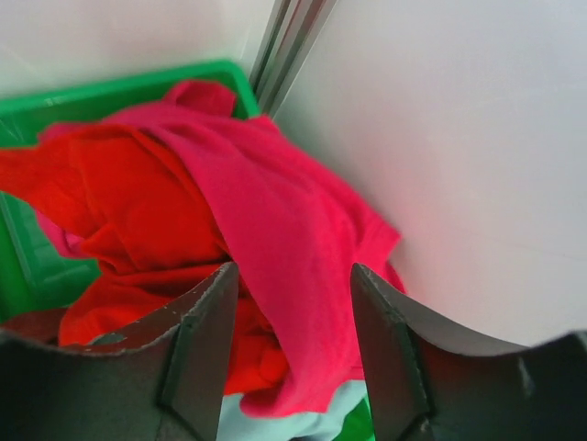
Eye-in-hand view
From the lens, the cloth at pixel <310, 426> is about 26.2 centimeters away.
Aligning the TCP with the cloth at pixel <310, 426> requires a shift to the right.
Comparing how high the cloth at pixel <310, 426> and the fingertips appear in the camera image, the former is lower.
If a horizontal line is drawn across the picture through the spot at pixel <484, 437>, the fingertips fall above it.
